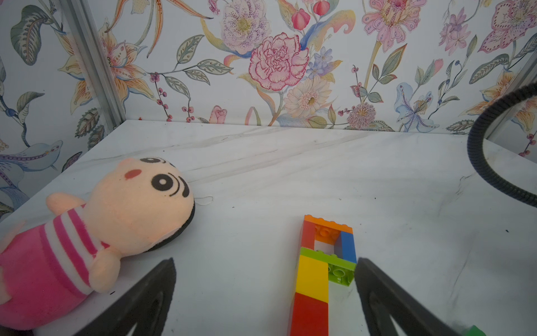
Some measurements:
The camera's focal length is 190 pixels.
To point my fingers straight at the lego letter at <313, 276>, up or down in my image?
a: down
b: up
a
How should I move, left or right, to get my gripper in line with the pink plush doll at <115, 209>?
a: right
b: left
b
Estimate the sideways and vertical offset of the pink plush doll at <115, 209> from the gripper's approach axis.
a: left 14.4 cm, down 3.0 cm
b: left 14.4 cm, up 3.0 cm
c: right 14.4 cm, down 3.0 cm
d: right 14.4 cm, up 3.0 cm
a
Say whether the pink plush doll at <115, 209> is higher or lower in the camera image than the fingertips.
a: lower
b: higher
b
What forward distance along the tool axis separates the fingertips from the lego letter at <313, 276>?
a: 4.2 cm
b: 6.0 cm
b
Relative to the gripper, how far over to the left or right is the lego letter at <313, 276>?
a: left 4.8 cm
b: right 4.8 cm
b
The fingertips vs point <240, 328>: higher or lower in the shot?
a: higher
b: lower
a
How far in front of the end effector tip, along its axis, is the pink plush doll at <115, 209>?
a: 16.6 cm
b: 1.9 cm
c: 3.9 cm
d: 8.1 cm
d
